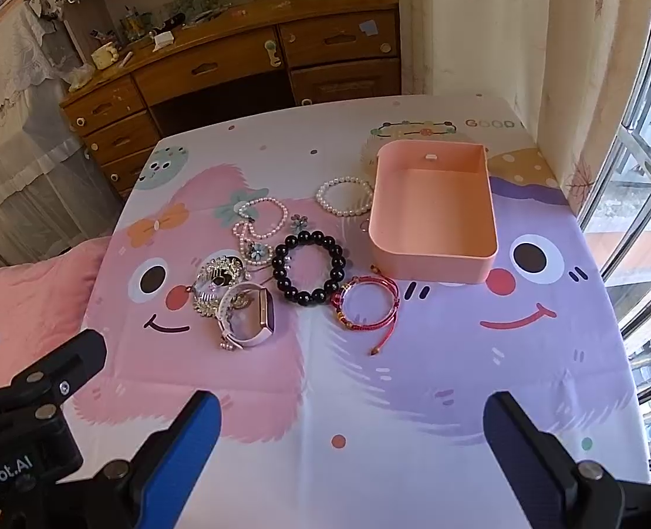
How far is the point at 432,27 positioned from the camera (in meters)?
0.50

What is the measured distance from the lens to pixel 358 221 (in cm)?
42.0

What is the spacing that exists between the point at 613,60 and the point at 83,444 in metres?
0.70

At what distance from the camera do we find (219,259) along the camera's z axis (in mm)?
408

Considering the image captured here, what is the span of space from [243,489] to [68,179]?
4.608ft

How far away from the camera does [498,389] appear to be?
280 millimetres

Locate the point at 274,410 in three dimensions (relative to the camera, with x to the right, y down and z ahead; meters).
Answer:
(-0.049, 0.134, 0.310)

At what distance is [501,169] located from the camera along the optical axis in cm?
43.4

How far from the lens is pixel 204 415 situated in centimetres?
10.1

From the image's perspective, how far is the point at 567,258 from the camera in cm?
34.0

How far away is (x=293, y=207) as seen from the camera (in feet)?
1.49

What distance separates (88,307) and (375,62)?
3.168 ft

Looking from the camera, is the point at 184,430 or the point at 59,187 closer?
the point at 184,430

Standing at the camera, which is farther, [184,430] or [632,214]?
[632,214]

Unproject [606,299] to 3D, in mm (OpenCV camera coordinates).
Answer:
(304, 32, 302)

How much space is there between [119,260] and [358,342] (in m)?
0.37

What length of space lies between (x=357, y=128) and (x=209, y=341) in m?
0.38

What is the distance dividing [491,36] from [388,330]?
51.4 cm

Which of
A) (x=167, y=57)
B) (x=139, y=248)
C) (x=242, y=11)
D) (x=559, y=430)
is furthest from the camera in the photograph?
(x=242, y=11)

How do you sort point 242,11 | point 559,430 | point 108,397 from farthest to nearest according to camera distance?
point 242,11 → point 108,397 → point 559,430

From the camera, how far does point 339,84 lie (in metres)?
1.01

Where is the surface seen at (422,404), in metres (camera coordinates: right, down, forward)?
(0.084, 0.122, 0.288)

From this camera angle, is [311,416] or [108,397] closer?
[311,416]
